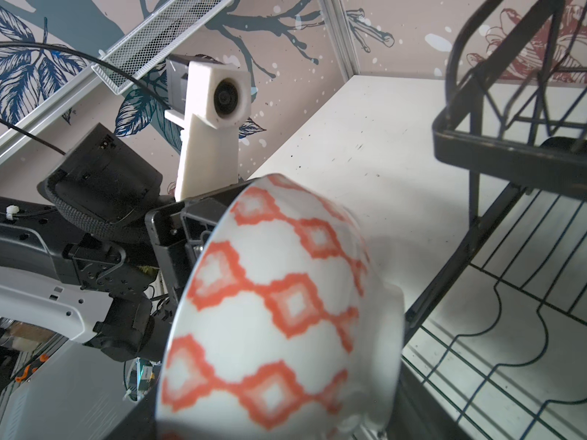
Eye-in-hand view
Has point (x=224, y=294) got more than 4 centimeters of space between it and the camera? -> Yes
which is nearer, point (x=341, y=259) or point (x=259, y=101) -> point (x=341, y=259)
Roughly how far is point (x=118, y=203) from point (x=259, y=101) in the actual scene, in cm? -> 57.7
